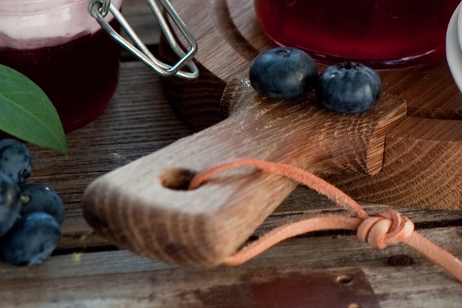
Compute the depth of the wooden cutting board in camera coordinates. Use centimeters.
54.6 centimetres.
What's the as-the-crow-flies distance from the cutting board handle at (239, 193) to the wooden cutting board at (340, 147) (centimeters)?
3.8 centimetres.
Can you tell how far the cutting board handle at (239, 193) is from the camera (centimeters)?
51.9 centimetres.
